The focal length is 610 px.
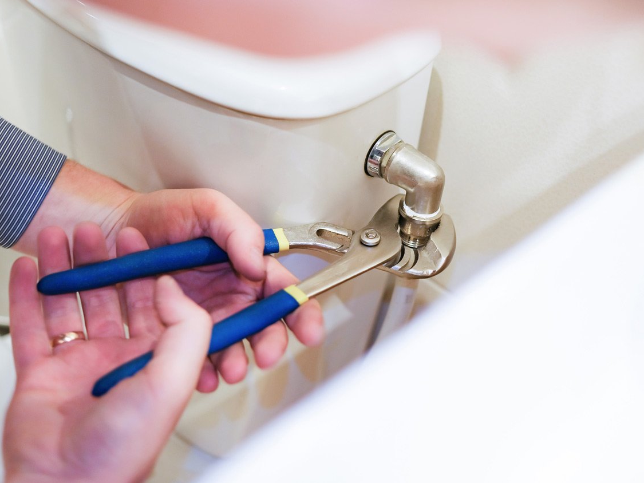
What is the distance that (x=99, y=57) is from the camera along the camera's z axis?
15.9 inches

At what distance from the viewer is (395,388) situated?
219 mm

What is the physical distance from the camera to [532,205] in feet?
1.68

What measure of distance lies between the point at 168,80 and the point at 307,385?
1.10 ft

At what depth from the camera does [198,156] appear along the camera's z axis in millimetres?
410

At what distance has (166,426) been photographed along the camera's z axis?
257mm

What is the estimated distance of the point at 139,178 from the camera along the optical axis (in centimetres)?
47

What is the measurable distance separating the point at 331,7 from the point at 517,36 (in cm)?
10

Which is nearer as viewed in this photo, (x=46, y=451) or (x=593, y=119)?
(x=46, y=451)

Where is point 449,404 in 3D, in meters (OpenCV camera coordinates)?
(0.05, 0.06, 0.24)

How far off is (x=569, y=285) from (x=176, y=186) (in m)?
0.28

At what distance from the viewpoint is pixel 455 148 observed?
1.77 feet

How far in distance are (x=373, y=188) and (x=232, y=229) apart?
138 mm

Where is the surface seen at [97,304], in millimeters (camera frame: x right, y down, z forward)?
(-142, 40, 385)

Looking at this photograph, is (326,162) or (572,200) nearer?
(326,162)

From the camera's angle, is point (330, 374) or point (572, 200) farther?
point (330, 374)

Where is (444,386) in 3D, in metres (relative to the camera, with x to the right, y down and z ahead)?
(0.05, 0.05, 0.23)

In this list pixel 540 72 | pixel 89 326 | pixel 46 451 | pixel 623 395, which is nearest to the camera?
pixel 46 451

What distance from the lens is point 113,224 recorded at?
0.47 m

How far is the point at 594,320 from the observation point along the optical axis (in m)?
0.31

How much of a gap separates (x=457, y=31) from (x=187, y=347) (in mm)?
202

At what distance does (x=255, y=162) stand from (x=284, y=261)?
0.11m

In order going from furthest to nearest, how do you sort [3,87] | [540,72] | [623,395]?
[3,87], [540,72], [623,395]
